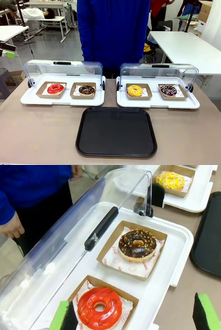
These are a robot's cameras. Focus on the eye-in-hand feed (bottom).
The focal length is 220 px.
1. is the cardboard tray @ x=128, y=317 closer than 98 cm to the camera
Yes.
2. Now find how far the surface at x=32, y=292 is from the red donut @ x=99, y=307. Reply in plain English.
Best guess: 17.1 cm.
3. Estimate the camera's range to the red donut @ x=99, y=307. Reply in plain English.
I'd estimate 44.0 cm.
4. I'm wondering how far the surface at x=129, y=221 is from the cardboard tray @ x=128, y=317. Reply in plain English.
Just about 27.9 cm.
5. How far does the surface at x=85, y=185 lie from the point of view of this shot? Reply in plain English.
The camera is 208.1 cm from the surface at x=85, y=185.
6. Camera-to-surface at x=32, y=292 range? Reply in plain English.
Depth: 30.8 cm.
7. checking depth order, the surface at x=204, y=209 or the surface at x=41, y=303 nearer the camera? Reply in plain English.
The surface at x=41, y=303 is closer.
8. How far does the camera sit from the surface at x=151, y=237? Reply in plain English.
The depth is 54.2 cm.
